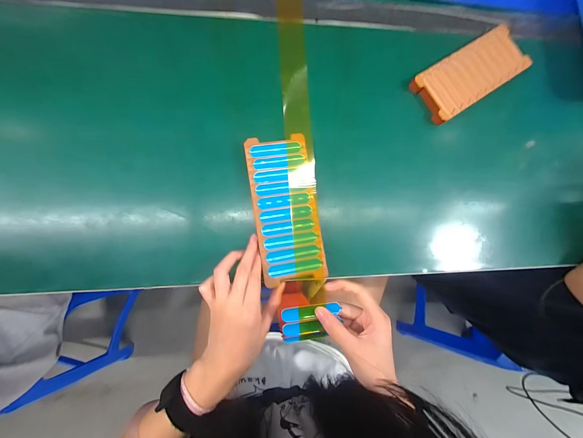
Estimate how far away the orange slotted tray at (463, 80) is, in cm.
35.2
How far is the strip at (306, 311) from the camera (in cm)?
25.8
